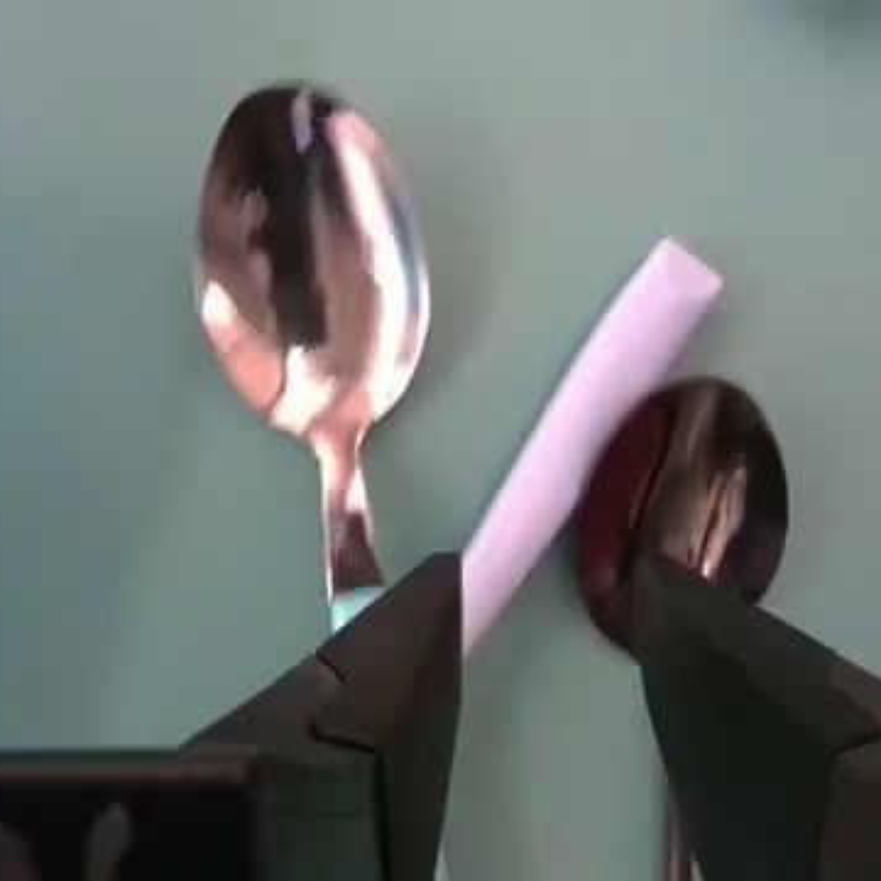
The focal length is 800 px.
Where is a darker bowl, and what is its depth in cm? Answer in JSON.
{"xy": [681, 500], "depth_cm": 13.6}
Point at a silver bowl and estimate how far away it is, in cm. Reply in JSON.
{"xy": [314, 245], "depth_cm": 13.4}
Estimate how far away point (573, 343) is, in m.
0.148
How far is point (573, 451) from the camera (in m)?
0.142
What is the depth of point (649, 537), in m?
0.136
